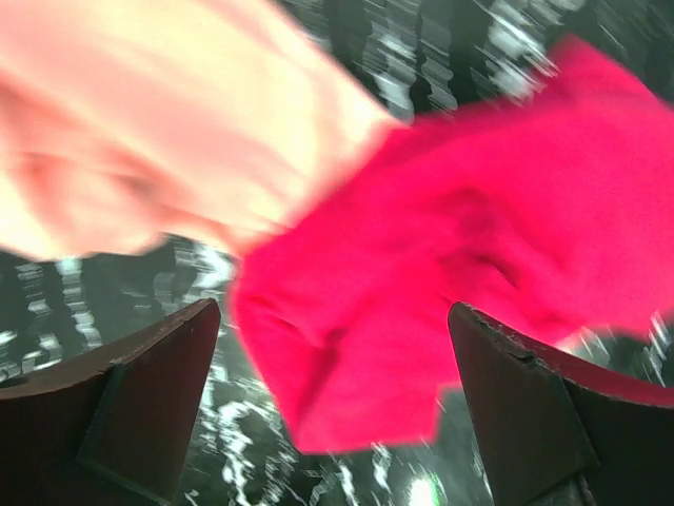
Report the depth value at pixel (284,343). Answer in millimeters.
about 349 mm
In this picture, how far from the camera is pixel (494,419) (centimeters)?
about 10.7 cm
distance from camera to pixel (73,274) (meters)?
about 0.355 m
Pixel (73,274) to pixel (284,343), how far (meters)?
about 0.195 m
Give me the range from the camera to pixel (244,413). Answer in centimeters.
about 38.0 cm
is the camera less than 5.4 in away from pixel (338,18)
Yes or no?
no
